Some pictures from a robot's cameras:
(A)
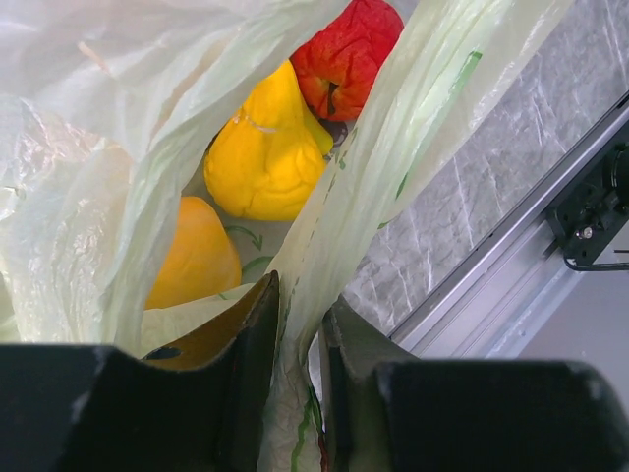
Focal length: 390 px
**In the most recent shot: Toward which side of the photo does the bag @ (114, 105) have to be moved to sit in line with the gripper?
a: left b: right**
b

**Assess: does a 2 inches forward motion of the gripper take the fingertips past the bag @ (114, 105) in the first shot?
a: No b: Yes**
a

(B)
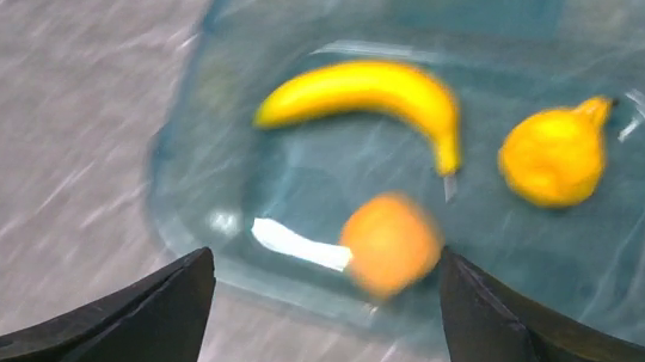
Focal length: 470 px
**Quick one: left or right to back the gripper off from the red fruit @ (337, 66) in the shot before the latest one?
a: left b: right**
a

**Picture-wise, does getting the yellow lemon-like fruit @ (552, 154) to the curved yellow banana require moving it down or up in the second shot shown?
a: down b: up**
b

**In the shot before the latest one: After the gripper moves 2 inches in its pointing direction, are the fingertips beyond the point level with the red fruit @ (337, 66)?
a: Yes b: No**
b

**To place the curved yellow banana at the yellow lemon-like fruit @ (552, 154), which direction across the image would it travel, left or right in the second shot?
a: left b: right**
b

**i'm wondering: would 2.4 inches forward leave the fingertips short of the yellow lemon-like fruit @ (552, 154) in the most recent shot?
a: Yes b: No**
a

